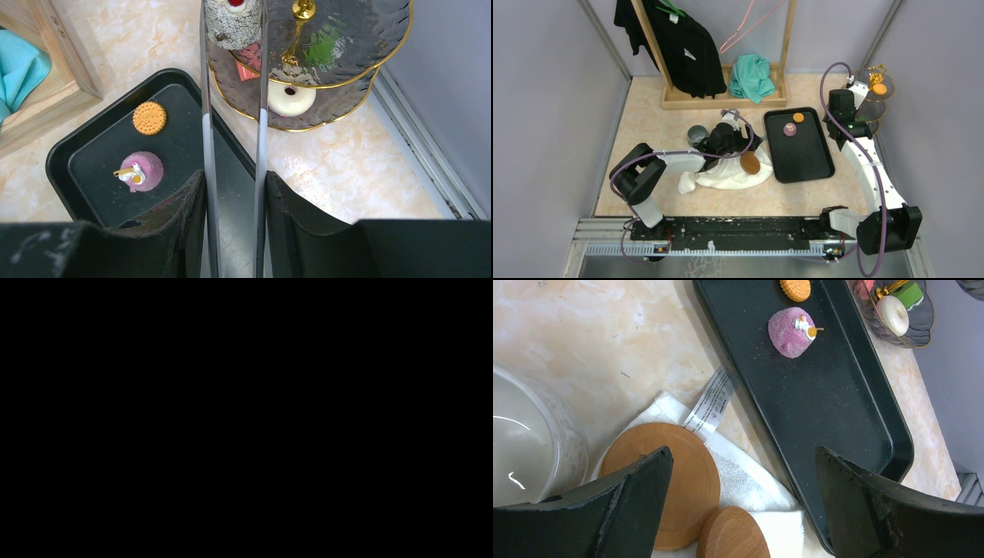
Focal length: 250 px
fingertip-to-grey mug at (528, 448) lateral offset:
left 13 centimeters
TCP advance needed to reach the towel at (765, 483):
3 centimeters
the towel at (765, 483) side-to-side offset from the gripper axis:
right 2 centimeters
